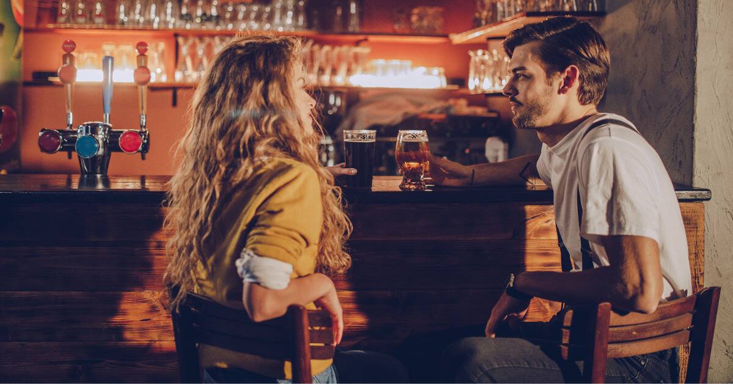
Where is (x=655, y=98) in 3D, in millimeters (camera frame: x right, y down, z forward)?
(1004, -323, 2139)

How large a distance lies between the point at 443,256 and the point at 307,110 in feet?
2.18

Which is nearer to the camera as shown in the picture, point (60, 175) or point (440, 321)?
point (440, 321)

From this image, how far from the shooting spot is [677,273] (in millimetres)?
1290

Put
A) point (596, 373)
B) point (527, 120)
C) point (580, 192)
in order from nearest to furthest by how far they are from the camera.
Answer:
point (596, 373) → point (580, 192) → point (527, 120)

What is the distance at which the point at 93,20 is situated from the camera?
14.0ft

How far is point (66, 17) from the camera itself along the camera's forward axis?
4258 mm

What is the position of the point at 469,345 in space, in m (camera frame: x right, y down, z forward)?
(0.22, 0.33, 1.33)

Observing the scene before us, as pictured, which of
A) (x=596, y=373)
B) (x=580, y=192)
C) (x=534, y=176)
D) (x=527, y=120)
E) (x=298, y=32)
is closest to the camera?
(x=596, y=373)

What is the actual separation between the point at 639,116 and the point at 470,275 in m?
0.98

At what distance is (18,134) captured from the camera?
451 cm

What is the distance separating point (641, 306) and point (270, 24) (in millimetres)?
3588

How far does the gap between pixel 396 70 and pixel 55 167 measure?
2.62 meters

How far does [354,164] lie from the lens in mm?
1739

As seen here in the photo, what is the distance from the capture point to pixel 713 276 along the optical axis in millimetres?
1941

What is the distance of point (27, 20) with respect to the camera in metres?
4.52

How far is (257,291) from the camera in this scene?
1.01m

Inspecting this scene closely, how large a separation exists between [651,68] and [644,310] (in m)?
1.31

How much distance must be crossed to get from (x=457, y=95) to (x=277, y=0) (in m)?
1.48

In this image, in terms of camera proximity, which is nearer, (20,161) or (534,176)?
(534,176)

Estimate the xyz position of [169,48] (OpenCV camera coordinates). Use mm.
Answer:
(-1464, -1064, 4578)

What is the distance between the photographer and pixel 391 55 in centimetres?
474

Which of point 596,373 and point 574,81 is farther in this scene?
point 574,81
